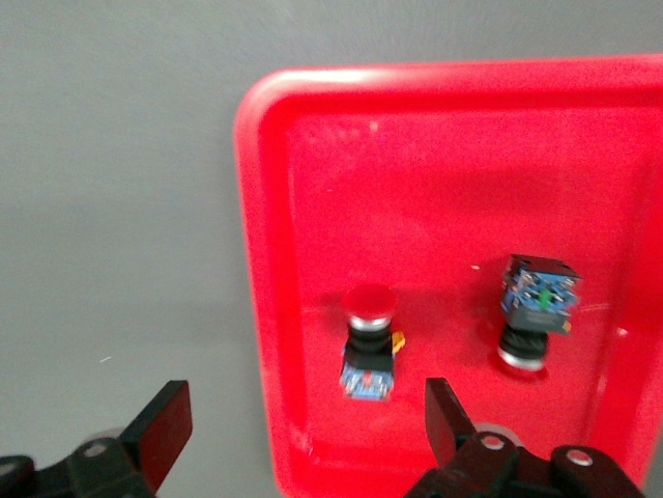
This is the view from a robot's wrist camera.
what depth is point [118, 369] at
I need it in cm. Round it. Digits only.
34
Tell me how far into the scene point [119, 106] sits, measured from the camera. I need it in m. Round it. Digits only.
0.26
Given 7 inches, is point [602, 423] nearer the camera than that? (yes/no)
no
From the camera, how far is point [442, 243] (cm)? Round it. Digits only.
26
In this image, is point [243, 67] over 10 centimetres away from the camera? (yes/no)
yes
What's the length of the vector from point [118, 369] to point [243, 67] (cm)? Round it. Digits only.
27
